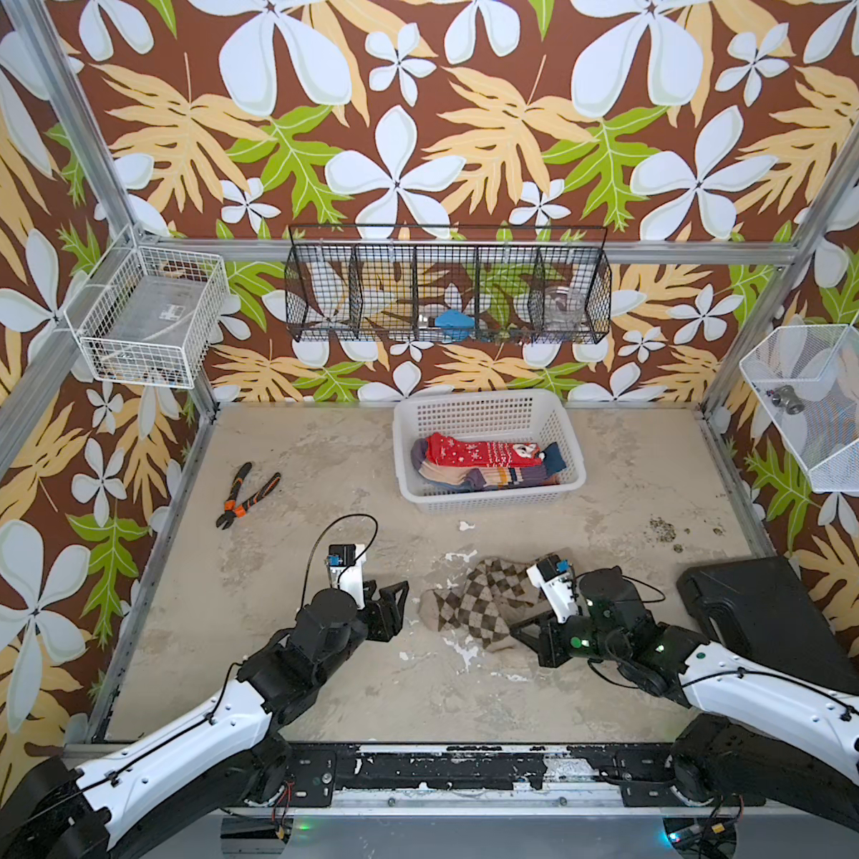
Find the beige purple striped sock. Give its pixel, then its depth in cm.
(547, 472), 104.9 cm
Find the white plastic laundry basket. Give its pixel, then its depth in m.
(491, 445), 1.099 m
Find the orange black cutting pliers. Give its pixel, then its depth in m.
(233, 510), 1.034 m
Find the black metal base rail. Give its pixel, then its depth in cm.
(643, 775), 75.4 cm
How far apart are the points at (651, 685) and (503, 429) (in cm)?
64.1
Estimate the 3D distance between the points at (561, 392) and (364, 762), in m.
0.87
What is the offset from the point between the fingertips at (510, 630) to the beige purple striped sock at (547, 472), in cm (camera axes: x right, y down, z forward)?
10.6, -24.2, 22.6
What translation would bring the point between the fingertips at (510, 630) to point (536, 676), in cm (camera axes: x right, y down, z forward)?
4.6, 8.4, 2.9
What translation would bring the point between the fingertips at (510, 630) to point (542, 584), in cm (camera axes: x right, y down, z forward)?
3.9, -8.5, -5.6
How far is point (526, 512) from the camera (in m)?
1.04
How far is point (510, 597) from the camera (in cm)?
91.6
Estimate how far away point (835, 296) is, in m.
0.89
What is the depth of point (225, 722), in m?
0.54
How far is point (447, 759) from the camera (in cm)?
77.6
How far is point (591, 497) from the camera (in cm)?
106.7
